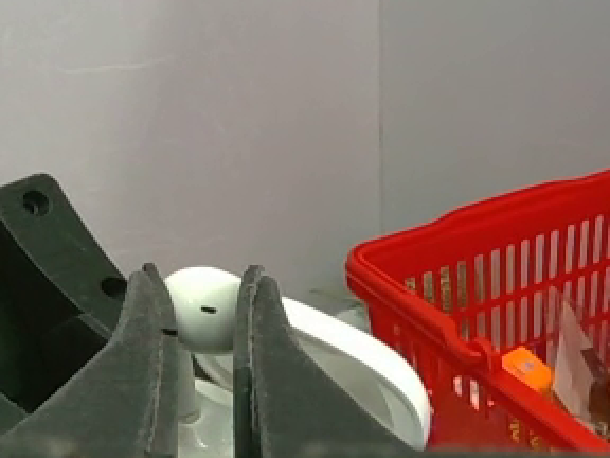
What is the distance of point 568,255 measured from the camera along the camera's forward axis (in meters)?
0.71

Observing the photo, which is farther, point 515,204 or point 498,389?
point 515,204

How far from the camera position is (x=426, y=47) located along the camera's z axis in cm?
89.1

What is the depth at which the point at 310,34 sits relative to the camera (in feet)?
2.90

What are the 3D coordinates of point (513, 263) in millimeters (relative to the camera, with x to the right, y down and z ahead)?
(162, 27, 675)

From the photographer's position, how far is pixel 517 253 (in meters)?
0.67

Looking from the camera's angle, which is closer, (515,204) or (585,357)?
(515,204)

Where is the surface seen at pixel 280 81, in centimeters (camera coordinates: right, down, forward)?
(-2.7, -15.7, 88.2)

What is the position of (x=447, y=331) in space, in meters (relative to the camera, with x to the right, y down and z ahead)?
(0.082, 0.059, 0.500)

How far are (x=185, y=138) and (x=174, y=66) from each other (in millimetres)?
76

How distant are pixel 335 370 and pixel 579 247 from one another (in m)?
0.60

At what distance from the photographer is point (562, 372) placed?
0.68 meters

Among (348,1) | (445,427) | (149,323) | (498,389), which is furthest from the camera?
(348,1)

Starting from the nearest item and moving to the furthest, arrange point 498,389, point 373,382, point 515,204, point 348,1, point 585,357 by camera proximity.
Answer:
point 373,382 → point 498,389 → point 515,204 → point 585,357 → point 348,1

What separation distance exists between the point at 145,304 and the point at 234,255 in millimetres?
803

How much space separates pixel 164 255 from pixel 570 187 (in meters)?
0.41

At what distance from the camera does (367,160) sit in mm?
996

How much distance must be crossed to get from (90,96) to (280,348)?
2.283 feet

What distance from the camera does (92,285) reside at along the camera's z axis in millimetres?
202

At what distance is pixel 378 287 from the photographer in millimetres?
564

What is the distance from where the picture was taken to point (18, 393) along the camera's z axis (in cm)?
20.0

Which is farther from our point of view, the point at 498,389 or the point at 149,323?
the point at 498,389

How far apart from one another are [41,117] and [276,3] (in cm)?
26.9
